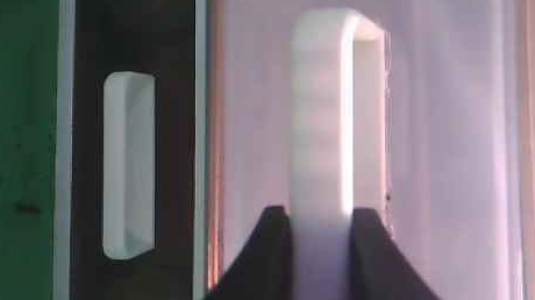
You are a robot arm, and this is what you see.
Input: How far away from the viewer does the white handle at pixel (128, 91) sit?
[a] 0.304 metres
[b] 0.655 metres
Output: a
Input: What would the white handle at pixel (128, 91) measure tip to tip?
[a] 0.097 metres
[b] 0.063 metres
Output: a
